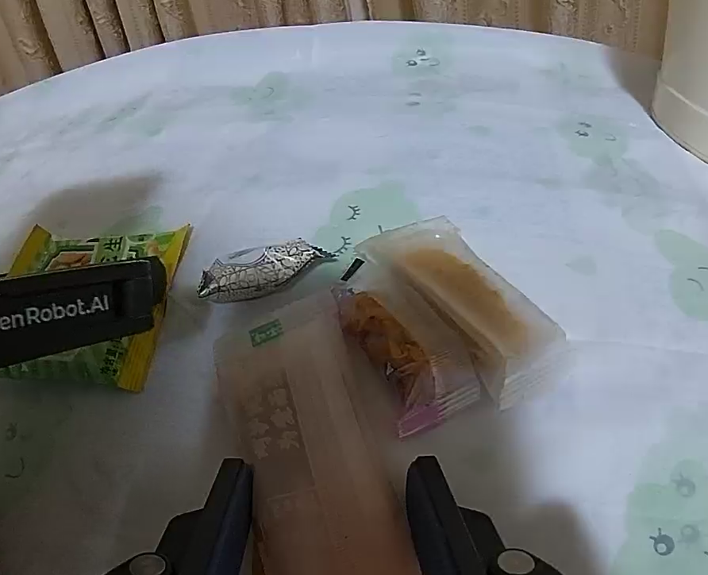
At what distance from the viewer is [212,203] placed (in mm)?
235

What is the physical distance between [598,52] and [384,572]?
0.395 metres

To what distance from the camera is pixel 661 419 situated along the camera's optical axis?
12.6 centimetres

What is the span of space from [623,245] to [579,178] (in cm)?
5.2

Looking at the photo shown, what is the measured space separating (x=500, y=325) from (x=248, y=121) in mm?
230

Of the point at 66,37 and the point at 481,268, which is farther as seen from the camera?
the point at 66,37

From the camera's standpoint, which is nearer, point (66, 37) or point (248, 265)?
point (248, 265)

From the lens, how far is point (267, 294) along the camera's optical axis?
0.584 ft

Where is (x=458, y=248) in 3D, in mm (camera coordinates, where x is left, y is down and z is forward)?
(-36, -14, 167)

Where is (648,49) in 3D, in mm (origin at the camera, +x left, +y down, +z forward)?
(-508, -425, 660)

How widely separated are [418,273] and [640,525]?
0.339 feet

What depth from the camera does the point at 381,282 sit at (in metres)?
0.162

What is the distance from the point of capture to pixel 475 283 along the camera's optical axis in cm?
15.4

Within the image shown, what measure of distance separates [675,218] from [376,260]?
151mm

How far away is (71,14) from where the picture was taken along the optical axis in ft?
2.504

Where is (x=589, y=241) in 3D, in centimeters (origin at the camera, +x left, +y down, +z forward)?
(-9.8, -2.1, 18.8)

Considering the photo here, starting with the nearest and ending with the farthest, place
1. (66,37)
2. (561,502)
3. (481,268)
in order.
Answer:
(561,502) < (481,268) < (66,37)

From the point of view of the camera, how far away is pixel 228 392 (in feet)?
0.466

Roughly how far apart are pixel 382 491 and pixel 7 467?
0.444 ft

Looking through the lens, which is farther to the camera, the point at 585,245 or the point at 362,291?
the point at 585,245

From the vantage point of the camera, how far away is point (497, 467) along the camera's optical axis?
0.407 ft

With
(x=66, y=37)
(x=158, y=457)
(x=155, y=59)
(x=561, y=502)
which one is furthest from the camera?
(x=66, y=37)

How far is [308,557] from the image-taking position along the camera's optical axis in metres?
0.098
